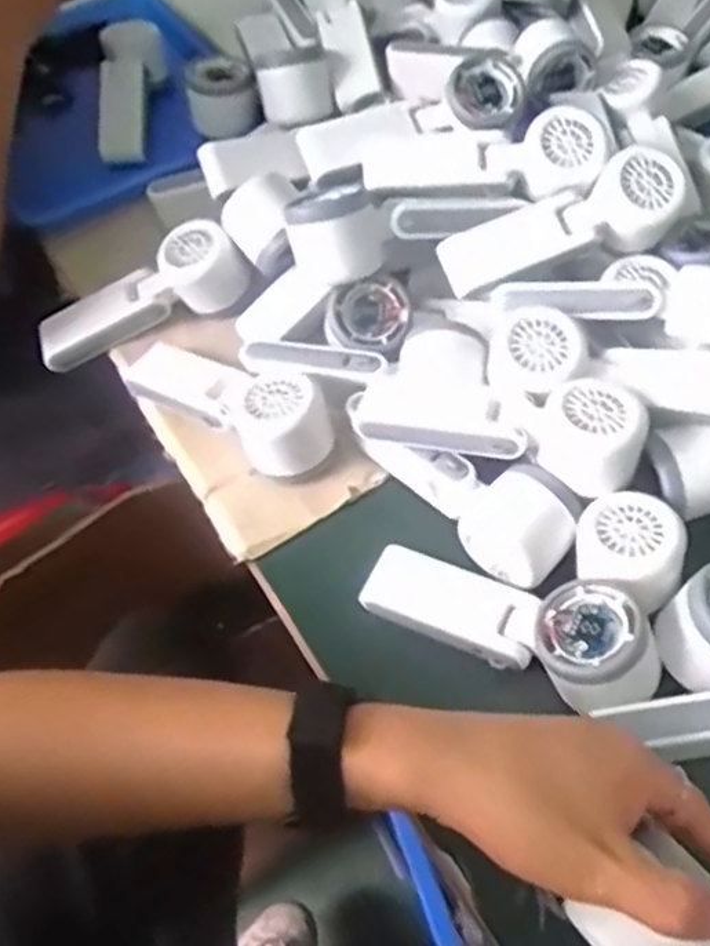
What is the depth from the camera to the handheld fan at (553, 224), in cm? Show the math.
Edges: (452, 292), (687, 174)
Actual span across the view ≈ 17.2 cm
Span in pixels = √((687 - 452)² + (292 - 174)²) = 263 px
Focal length ≈ 820 px
Distance from the camera = focal length · actual span / span in pixels = 820 · 17.2 / 263 = 53.6 cm
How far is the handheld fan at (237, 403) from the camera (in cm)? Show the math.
Edges: (155, 343), (330, 455)
Actual span across the view ≈ 13.9 cm
Span in pixels = √((330 - 155)² + (455 - 343)²) = 208 px
Distance from the camera = focal length · actual span / span in pixels = 820 · 13.9 / 208 = 54.8 cm
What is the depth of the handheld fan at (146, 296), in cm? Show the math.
Edges: (41, 350), (241, 250)
Actual span across the view ≈ 17.2 cm
Span in pixels = √((241 - 41)² + (350 - 250)²) = 224 px
Distance from the camera = focal length · actual span / span in pixels = 820 · 17.2 / 224 = 63.0 cm
